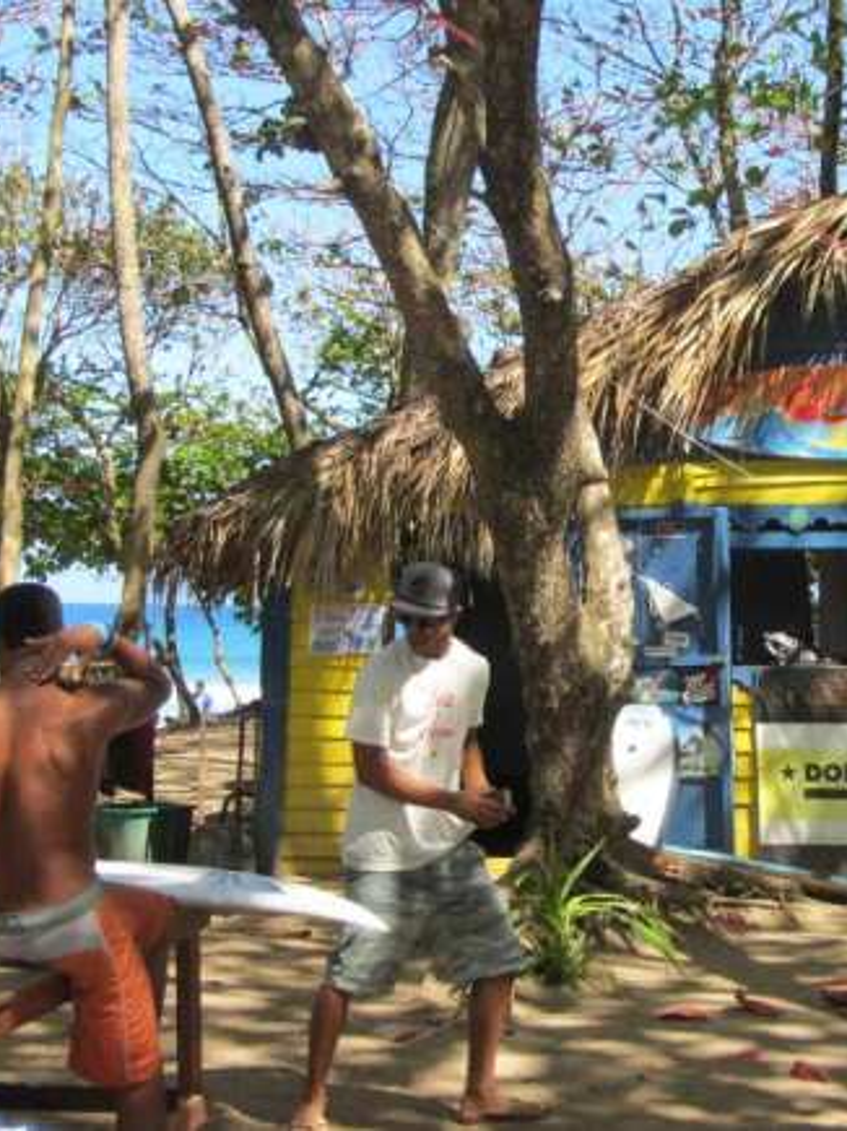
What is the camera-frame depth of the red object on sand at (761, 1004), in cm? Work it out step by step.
Opposite edges: (733, 996), (782, 1014)
Physical size across the view ≈ 19.1 cm
Size in the image = √((782 - 733)² + (1014 - 996)²) = 52 px
Focal length ≈ 1810 px
Distance = focal length × physical size / size in the image = 1810 × 19.1 / 52 = 664.8 cm
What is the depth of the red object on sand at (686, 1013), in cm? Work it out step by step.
Opposite edges: (656, 1013), (711, 1013)
Physical size across the view ≈ 19.8 cm
Size in the image = 711 - 656 = 55 px
Distance = focal length × physical size / size in the image = 1810 × 19.8 / 55 = 651.6 cm
